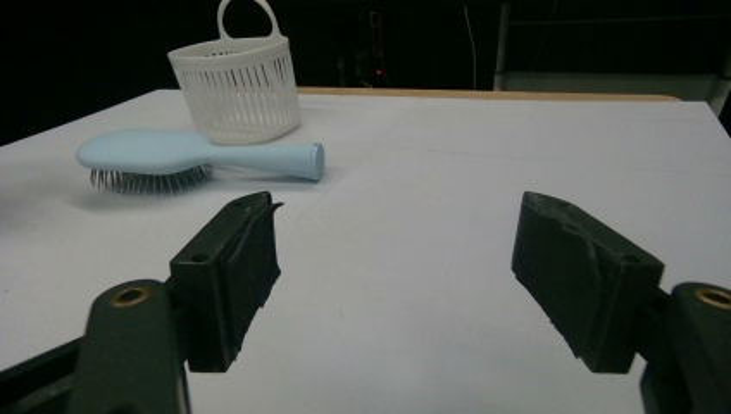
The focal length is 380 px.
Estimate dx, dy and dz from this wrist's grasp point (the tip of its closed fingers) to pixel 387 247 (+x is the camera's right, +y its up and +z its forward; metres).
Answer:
(0.005, -0.016, 0.120)

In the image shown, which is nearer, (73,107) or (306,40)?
(73,107)

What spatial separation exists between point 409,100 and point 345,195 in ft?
0.758

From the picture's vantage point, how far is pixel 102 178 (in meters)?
0.361

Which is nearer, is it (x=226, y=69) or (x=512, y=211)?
(x=512, y=211)

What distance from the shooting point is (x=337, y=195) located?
0.291 metres

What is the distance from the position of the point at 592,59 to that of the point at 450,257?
1.619 meters

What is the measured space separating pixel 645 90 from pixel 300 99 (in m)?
1.494

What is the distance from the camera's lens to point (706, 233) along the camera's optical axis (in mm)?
211

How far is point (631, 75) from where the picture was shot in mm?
1416

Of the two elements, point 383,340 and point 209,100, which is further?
point 209,100

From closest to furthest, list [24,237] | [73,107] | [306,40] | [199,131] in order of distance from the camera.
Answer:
1. [24,237]
2. [199,131]
3. [73,107]
4. [306,40]

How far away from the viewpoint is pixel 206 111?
0.387 m

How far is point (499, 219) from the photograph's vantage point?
243 mm

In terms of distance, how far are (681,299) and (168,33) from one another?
1660 mm

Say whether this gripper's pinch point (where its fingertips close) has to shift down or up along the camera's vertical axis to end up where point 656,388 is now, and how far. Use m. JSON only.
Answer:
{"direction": "down", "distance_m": 0.024}

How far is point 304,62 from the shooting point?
1.874 meters

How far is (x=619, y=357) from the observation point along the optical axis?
2.92 inches

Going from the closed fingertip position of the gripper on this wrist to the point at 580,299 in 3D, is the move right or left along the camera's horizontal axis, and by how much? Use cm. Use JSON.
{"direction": "right", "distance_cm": 3.7}

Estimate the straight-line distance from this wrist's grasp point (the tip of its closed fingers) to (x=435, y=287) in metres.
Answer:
0.098

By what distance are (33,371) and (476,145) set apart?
329 mm

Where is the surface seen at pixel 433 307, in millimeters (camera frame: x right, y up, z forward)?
(35, -50, 188)

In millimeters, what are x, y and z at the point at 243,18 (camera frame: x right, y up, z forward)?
(-543, 861, 1686)

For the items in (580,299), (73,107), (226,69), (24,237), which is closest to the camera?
(580,299)

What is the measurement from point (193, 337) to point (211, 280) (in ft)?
0.046

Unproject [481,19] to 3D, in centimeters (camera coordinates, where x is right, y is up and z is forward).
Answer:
(48.7, 77.7, 153.4)

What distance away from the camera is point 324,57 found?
1.901m
